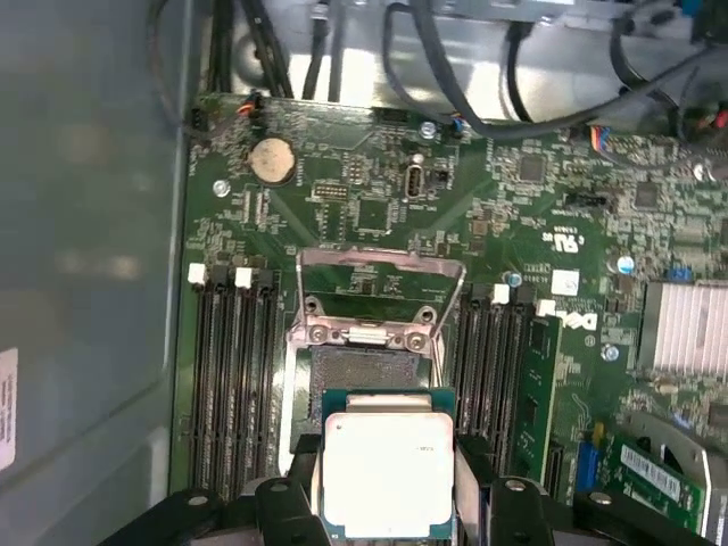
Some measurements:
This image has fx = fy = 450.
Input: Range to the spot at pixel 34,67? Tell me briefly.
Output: Looks like 12.9 centimetres.
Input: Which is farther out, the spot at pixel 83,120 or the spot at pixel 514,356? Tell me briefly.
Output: Looks like the spot at pixel 514,356.
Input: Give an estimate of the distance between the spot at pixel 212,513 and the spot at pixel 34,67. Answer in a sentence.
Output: My estimate is 13.2 centimetres.
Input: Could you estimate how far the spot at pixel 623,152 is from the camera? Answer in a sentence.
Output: The camera is 21.9 centimetres from the spot at pixel 623,152.
